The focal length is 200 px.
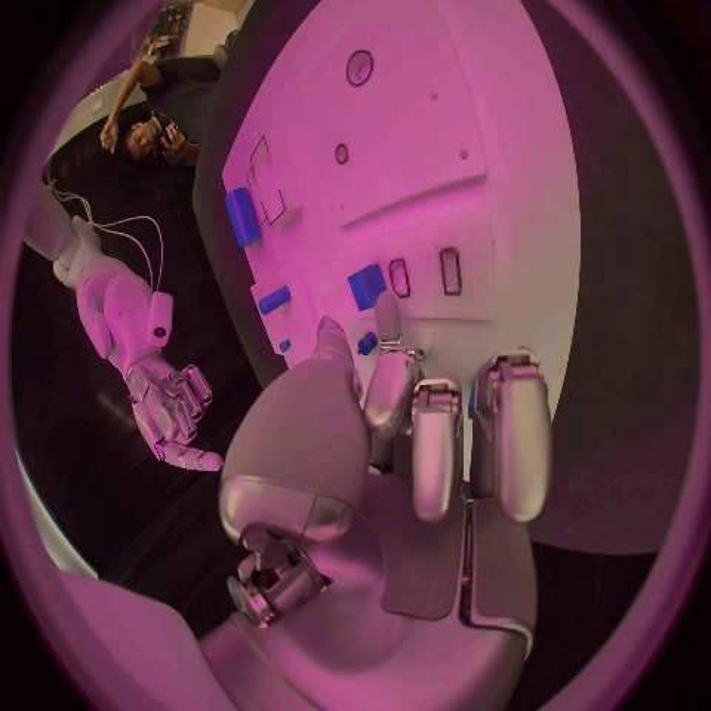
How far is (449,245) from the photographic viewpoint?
0.349 feet
